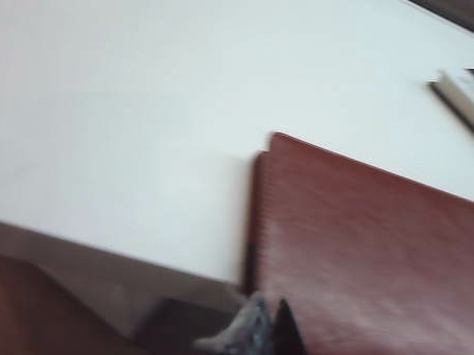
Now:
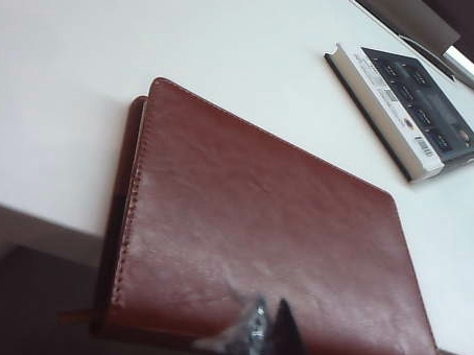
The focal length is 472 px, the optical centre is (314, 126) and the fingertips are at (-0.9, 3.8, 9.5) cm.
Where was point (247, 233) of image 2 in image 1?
[372, 272]
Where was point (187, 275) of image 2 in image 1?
[319, 316]
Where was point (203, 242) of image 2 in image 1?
[330, 284]
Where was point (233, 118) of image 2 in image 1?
[345, 160]
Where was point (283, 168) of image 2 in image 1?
[400, 203]
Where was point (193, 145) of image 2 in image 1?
[311, 191]
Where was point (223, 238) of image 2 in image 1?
[349, 278]
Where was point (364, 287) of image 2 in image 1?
out of view
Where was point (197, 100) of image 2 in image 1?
[310, 148]
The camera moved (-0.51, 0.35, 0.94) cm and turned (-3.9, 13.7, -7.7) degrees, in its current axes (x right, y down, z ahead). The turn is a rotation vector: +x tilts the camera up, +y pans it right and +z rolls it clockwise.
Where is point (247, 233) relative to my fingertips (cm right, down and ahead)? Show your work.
Same point in image 1: (372, 272)
Lens distortion: small
Corrected for the turn = (372, 272) rotated by (3.9, -13.7, 7.7) degrees = (241, 237)
Disparity in x = 241 - 247 = -6 px, too small to triangulate
Estimated depth ~ 25.6 cm
Right of the camera = (x - centre x) * depth / focal length = (247 - 314) * 25.6 / 472 = -3.6 cm
Down from the camera = (y - centre y) * depth / focal length = (233 - 126) * 25.6 / 472 = 5.8 cm
Offset = (right, down, depth) - fingertips = (-3.6, 5.8, 25.6) - (-0.9, 3.8, 9.5) = (-2.7, 2.0, 16.1) cm
Between the fingers? no
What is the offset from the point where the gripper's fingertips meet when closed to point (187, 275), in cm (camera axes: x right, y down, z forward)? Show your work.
Same point in image 1: (319, 316)
Lens distortion: small
Corrected for the turn = (319, 316) rotated by (3.9, -13.7, 7.7) degrees = (182, 276)
Disparity in x = 182 - 187 = -5 px, too small to triangulate
Estimated depth ~ 21.6 cm
Right of the camera = (x - centre x) * depth / focal length = (187 - 314) * 21.6 / 472 = -5.8 cm
Down from the camera = (y - centre y) * depth / focal length = (275 - 126) * 21.6 / 472 = 6.8 cm
Offset = (right, down, depth) - fingertips = (-5.8, 6.8, 21.6) - (-0.9, 3.8, 9.5) = (-4.9, 3.0, 12.1) cm
Between the fingers? no
